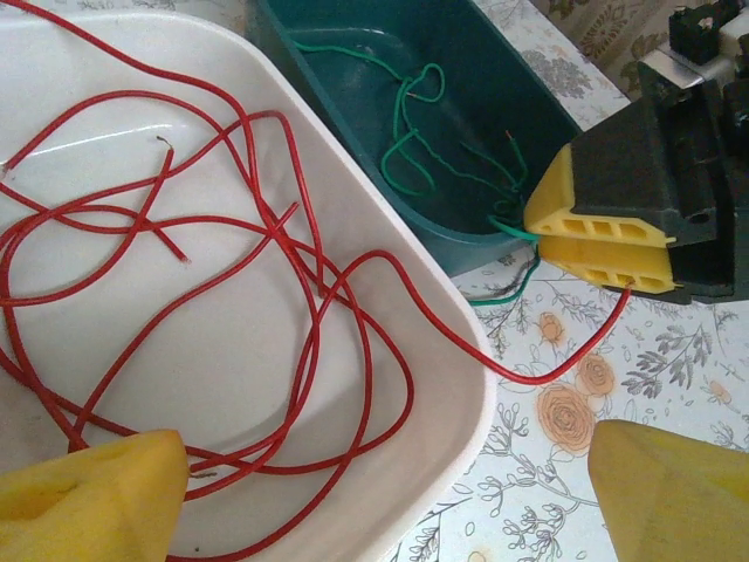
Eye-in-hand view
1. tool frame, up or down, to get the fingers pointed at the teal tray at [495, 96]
up
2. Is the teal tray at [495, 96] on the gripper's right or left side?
right
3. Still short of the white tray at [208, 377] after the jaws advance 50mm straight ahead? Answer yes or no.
Yes.
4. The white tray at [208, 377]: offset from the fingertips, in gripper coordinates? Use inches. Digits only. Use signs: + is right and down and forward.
(-3.0, 2.1, 3.7)
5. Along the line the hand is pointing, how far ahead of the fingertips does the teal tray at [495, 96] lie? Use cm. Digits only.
27.8
